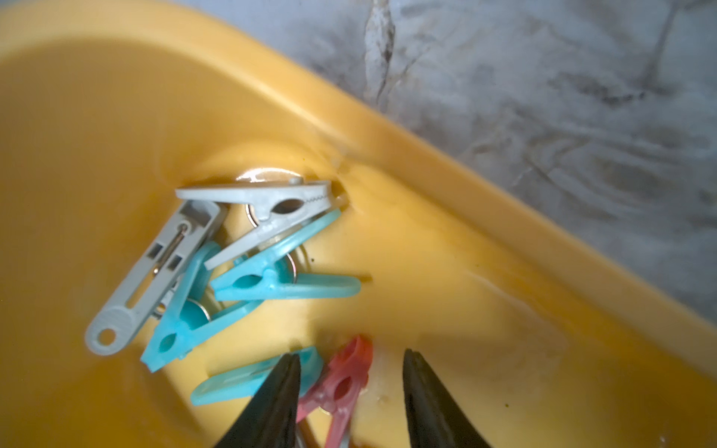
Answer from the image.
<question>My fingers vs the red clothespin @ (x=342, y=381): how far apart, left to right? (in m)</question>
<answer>left 0.005</answer>
